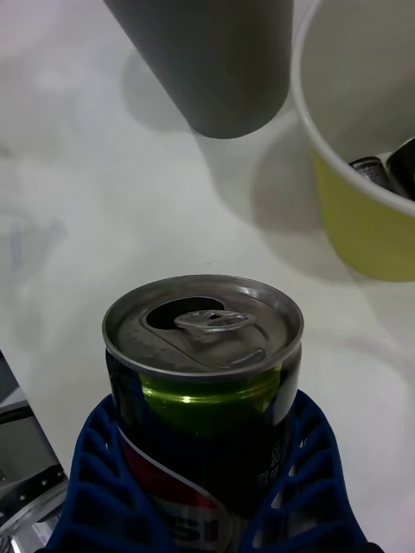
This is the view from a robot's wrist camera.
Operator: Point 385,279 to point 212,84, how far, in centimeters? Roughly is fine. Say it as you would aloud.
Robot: Twenty-eight centimetres.
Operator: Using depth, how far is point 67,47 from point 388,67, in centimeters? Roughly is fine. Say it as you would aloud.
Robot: Fifty-five centimetres.
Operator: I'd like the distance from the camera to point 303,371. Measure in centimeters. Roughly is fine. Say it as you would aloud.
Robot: Thirty-seven centimetres.
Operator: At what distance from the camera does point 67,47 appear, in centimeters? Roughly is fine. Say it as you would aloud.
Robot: Fifty-nine centimetres.
